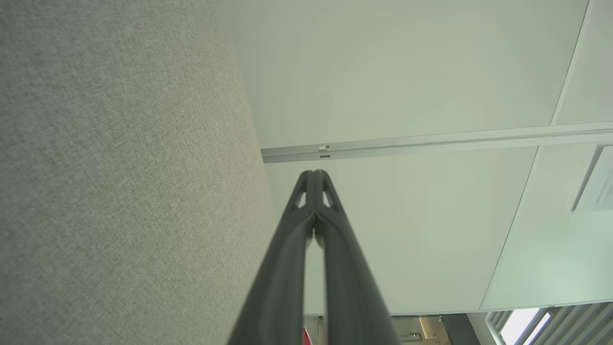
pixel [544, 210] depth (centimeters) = 86.7
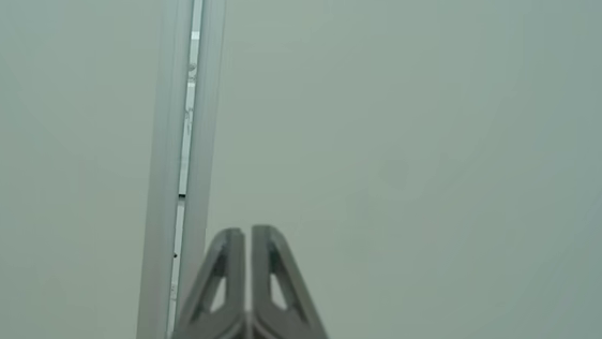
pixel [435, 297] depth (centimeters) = 64.0
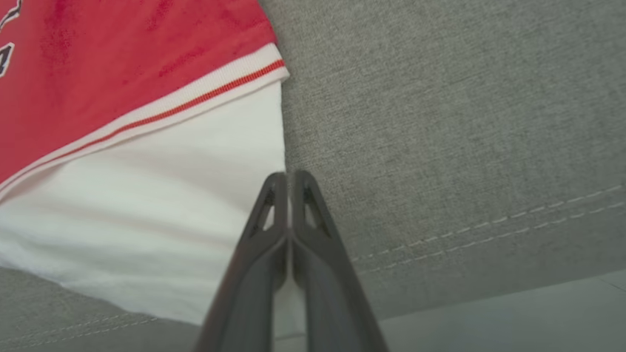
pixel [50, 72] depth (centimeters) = 17.2
